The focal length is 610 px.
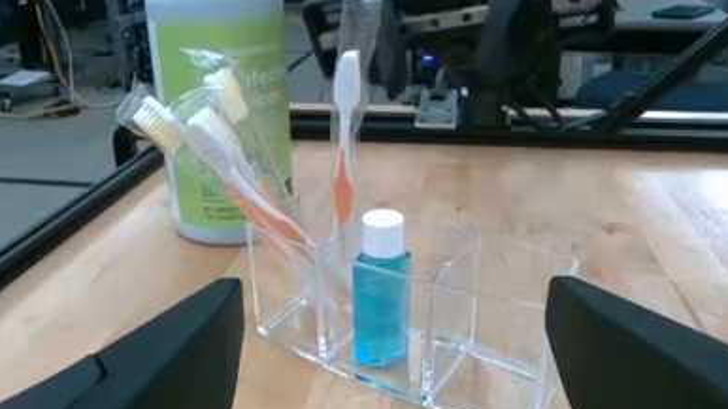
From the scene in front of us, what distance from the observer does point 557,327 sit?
0.343ft

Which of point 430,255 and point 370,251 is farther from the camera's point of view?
point 430,255

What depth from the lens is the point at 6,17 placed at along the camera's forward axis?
444.7 cm

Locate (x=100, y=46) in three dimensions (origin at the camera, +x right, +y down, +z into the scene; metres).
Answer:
(-2.081, -1.252, 4.687)

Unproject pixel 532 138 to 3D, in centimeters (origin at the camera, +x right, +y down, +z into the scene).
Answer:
(19.7, -7.8, 72.5)

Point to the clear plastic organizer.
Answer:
(398, 325)

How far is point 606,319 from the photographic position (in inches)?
3.47

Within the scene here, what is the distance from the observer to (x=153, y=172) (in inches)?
26.05

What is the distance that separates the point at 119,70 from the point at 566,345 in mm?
4991

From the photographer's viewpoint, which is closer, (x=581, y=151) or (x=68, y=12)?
(x=581, y=151)

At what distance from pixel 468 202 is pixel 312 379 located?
27.9 cm

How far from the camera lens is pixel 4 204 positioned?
2.68m

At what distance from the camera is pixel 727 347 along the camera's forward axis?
0.08 metres

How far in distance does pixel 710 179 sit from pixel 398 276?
0.46 metres

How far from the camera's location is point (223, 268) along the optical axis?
473mm

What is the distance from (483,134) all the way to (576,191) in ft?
0.52

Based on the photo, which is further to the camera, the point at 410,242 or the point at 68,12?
the point at 68,12

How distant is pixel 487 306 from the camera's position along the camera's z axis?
1.391 ft
